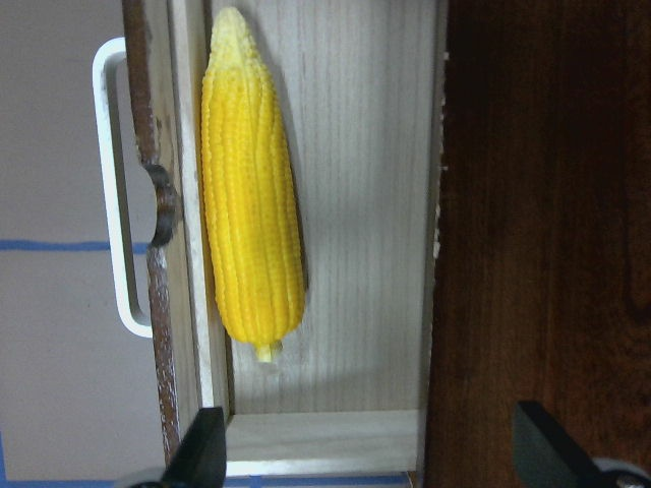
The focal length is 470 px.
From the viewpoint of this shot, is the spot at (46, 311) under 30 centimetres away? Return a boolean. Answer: False
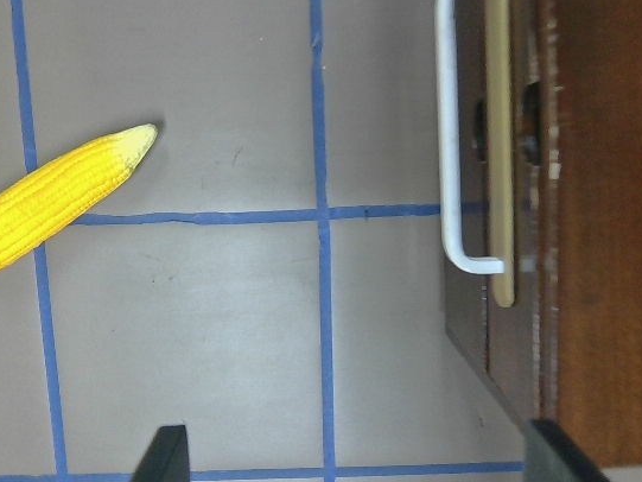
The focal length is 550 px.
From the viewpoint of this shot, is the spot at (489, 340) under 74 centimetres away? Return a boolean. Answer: True
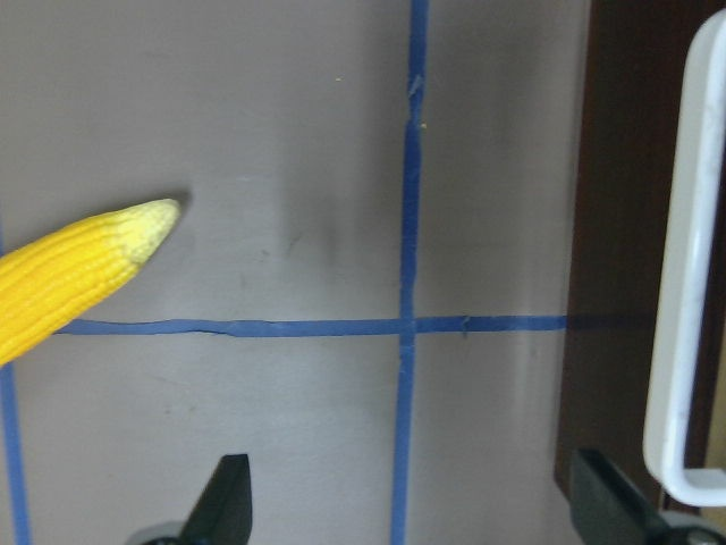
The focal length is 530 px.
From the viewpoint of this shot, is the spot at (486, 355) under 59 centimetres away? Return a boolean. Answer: True
